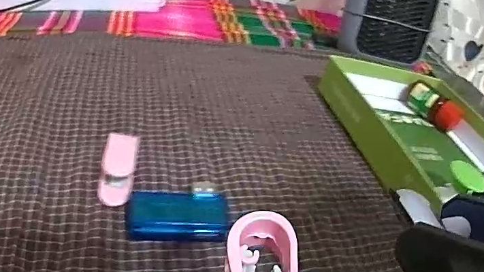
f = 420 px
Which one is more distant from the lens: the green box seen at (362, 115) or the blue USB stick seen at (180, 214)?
My answer is the green box.
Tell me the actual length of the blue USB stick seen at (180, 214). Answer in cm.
Roughly 5.3 cm.
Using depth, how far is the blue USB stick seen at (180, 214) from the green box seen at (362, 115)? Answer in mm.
About 170 mm, straight-line.
